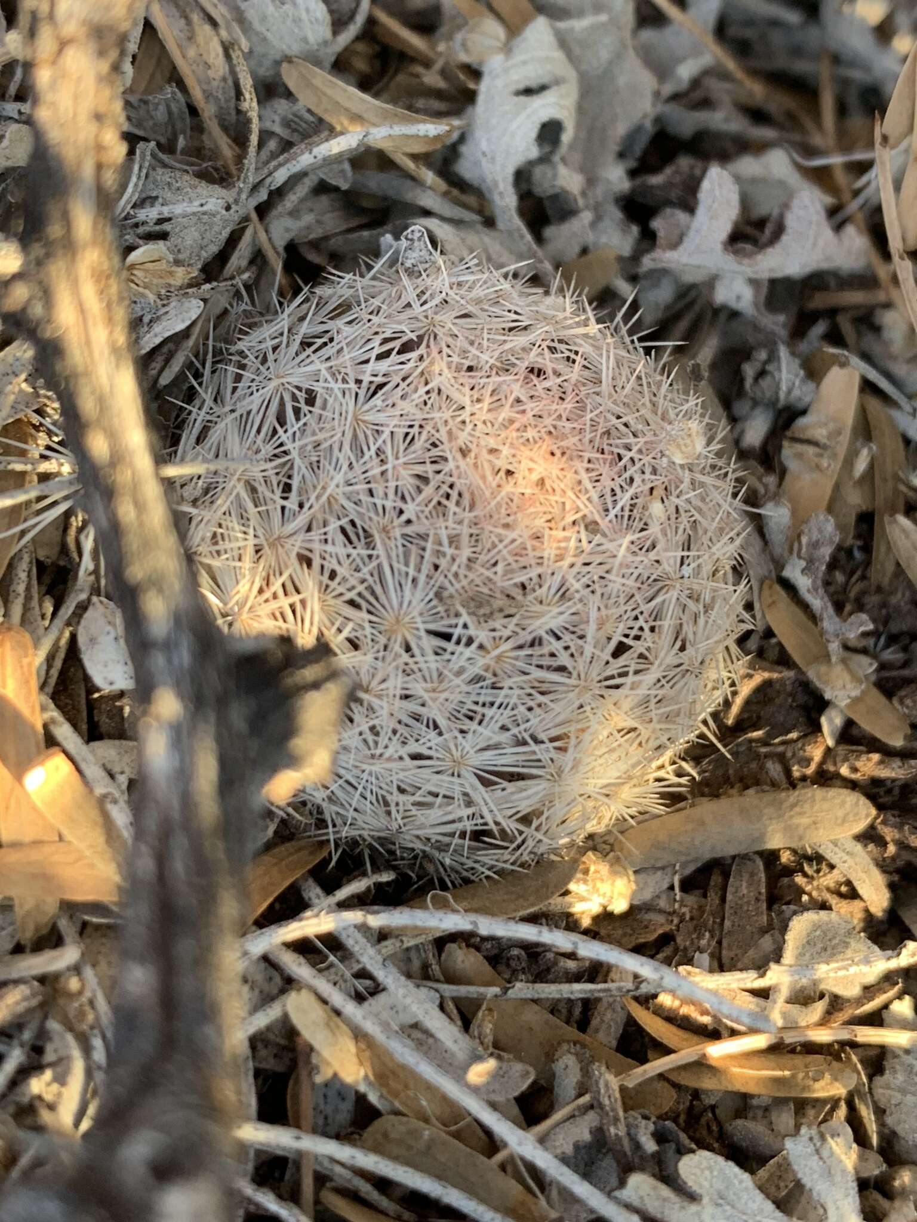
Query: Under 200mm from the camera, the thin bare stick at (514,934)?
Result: Yes.
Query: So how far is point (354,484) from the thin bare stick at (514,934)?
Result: Going straight from point (354,484) to the thin bare stick at (514,934) covers 29mm.
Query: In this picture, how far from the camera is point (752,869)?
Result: The z-distance from the camera to point (752,869) is 106mm.
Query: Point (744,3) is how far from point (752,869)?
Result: The estimated distance from point (744,3) to point (752,869) is 71mm.
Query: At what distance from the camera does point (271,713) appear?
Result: Point (271,713) lies at roughly 85mm from the camera.
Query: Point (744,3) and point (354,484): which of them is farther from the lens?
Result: Measured from the camera, the farther of point (744,3) and point (354,484) is point (744,3).
